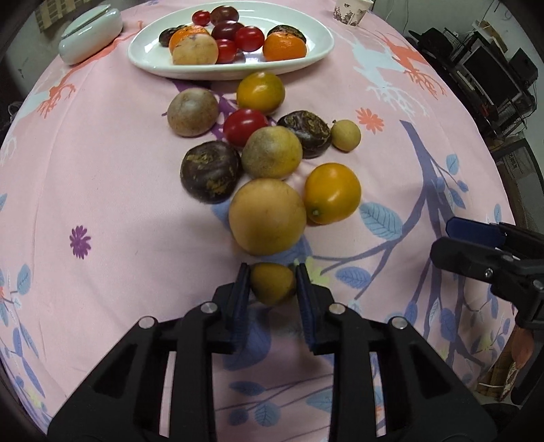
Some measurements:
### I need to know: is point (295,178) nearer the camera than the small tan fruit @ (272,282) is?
nope

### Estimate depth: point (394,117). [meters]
Roughly 0.193 m.

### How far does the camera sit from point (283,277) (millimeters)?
It's roughly 110 mm from the lens.

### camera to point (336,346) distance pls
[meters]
Close to 0.065 m.

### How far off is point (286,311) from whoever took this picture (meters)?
Roughly 0.123 m from the viewpoint.

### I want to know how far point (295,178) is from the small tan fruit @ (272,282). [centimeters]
Close to 7.7 cm.

